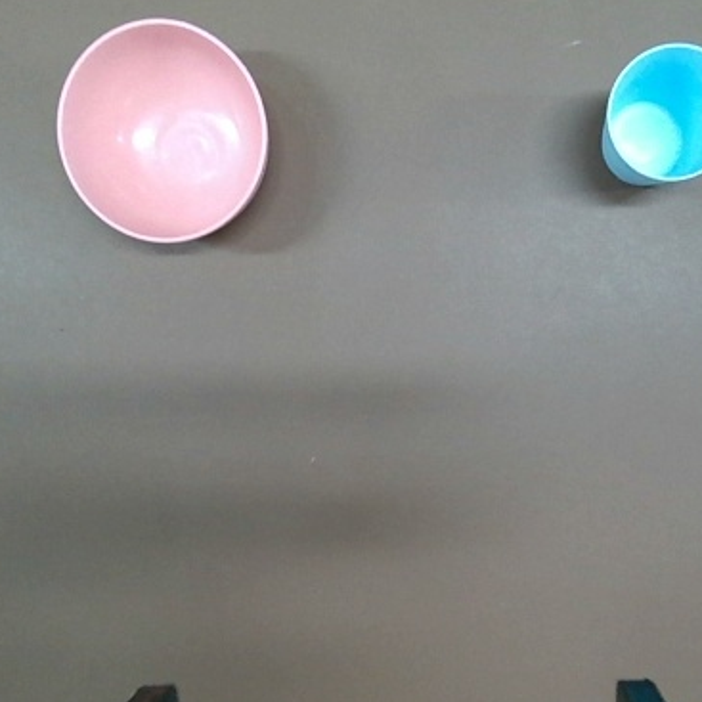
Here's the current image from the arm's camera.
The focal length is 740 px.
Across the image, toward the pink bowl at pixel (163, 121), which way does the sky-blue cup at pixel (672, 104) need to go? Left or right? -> left
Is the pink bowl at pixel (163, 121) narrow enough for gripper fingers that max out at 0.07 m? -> no
